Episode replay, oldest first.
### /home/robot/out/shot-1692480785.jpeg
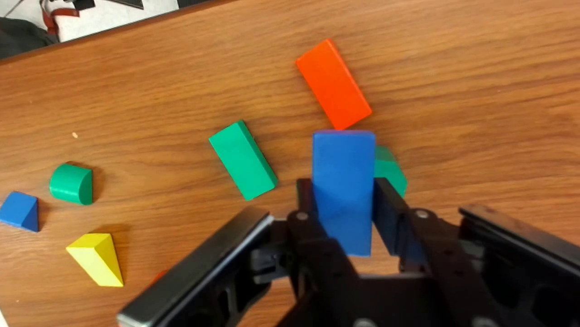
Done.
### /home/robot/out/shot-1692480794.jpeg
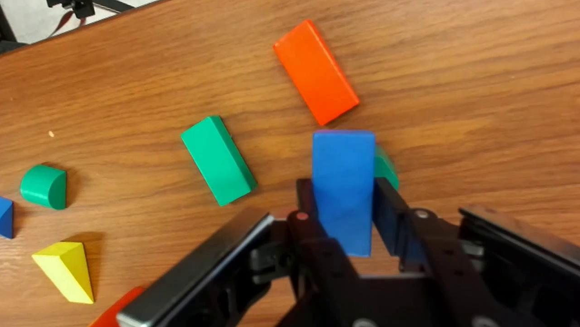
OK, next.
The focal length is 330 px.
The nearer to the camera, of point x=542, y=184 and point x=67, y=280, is point x=542, y=184.
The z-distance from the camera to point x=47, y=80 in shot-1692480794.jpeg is 279 mm.
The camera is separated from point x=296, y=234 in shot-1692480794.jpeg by 114 mm.
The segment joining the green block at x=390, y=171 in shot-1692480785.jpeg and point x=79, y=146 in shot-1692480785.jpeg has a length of 275 mm.
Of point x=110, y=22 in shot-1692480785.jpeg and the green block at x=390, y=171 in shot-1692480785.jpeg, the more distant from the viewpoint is point x=110, y=22 in shot-1692480785.jpeg.
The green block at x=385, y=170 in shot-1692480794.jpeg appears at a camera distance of 186 mm.
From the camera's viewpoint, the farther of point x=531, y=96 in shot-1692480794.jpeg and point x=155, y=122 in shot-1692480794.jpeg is point x=155, y=122 in shot-1692480794.jpeg.
